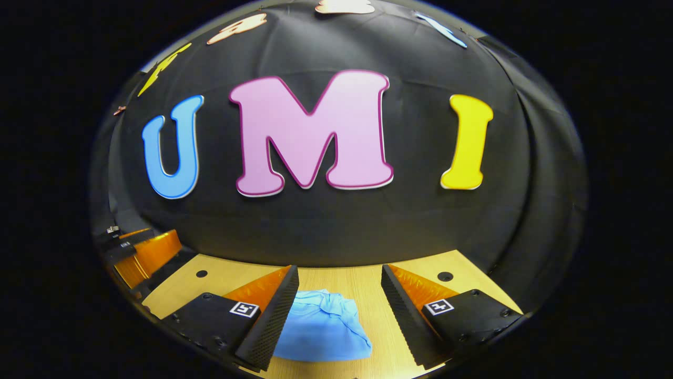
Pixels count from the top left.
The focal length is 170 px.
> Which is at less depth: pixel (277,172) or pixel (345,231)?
pixel (277,172)
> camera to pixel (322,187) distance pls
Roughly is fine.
381 millimetres
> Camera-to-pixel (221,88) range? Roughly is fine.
258 millimetres
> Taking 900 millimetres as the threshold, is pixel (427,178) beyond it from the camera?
no
